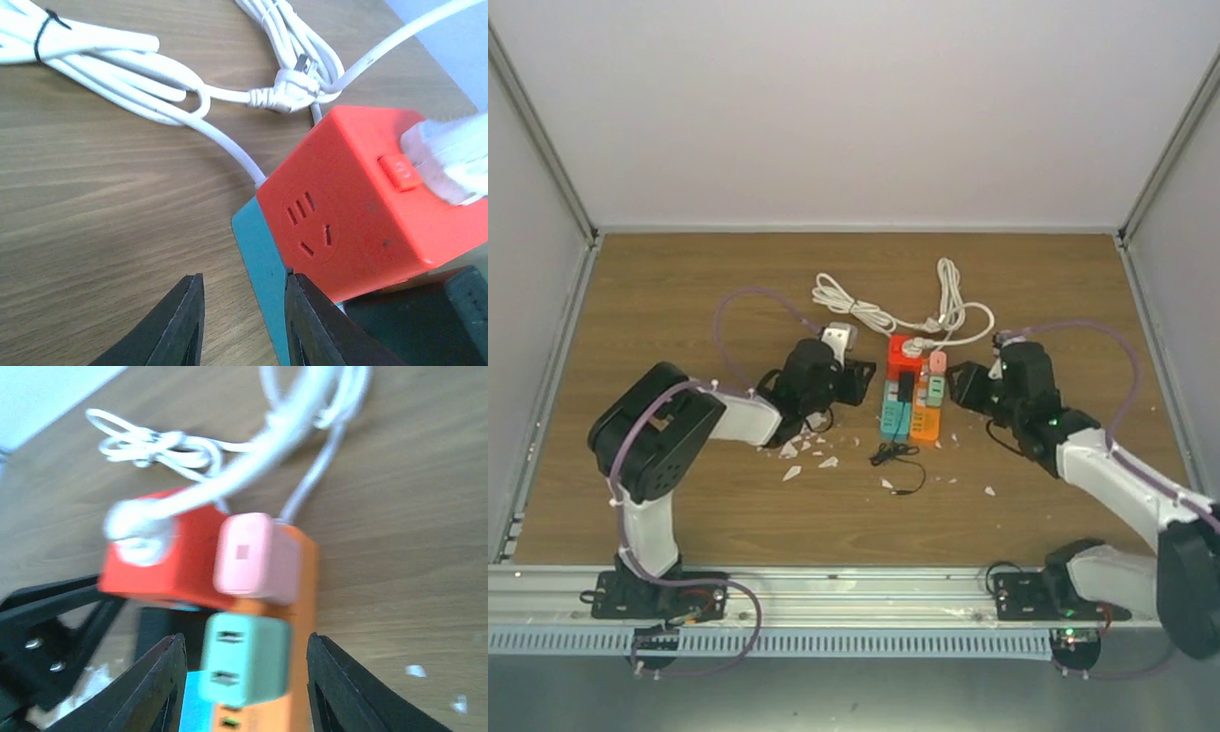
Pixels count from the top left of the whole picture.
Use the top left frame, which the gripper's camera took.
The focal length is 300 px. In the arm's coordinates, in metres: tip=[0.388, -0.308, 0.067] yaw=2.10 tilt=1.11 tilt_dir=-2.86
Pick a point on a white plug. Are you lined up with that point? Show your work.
White plug: at (451, 158)
Spot straight below the gripper: (195, 322)
Gap right in the picture ≈ 0.047 m
Gap up in the picture ≈ 0.033 m
Picture right, in the arm's axes = (cos(yaw), sin(yaw)) = (cos(2.10), sin(2.10)) = (-0.505, 0.863)
Picture up, in the arm's axes = (-sin(yaw), cos(yaw)) = (-0.863, -0.505)
Move = gap right × picture right + gap up × picture up = 0.047 × (-0.505, 0.863) + 0.033 × (-0.863, -0.505) = (-0.052, 0.024) m
Target = tip + move = (0.388, -0.308) + (-0.052, 0.024) = (0.336, -0.284) m
Distance to move = √((-0.052)² + 0.024²) = 0.057 m
Lined up (within 0.02 m)? 0.057 ≥ 0.02, so no
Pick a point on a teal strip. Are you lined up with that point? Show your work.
Teal strip: at (259, 252)
Spot straight below the gripper: (195, 322)
Gap right in the picture ≈ 0.023 m
Gap up in the picture ≈ 0.029 m
Picture right, in the arm's axes = (cos(yaw), sin(yaw)) = (cos(2.10), sin(2.10)) = (-0.505, 0.863)
Picture up, in the arm's axes = (-sin(yaw), cos(yaw)) = (-0.863, -0.505)
Move = gap right × picture right + gap up × picture up = 0.023 × (-0.505, 0.863) + 0.029 × (-0.863, -0.505) = (-0.037, 0.005) m
Target = tip + move = (0.388, -0.308) + (-0.037, 0.005) = (0.351, -0.303) m
Distance to move = √((-0.037)² + 0.005²) = 0.037 m
Lined up (within 0.02 m)? 0.037 ≥ 0.02, so no
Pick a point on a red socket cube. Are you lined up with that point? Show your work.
Red socket cube: at (359, 206)
Spot straight below the gripper: (195, 322)
Gap right in the picture ≈ 0.025 m
Gap up in the picture ≈ 0.021 m
Picture right, in the arm's axes = (cos(yaw), sin(yaw)) = (cos(2.10), sin(2.10)) = (-0.505, 0.863)
Picture up, in the arm's axes = (-sin(yaw), cos(yaw)) = (-0.863, -0.505)
Move = gap right × picture right + gap up × picture up = 0.025 × (-0.505, 0.863) + 0.021 × (-0.863, -0.505) = (-0.031, 0.011) m
Target = tip + move = (0.388, -0.308) + (-0.031, 0.011) = (0.357, -0.297) m
Distance to move = √((-0.031)² + 0.011²) = 0.033 m
Lined up (within 0.02 m)? 0.033 ≥ 0.02, so no
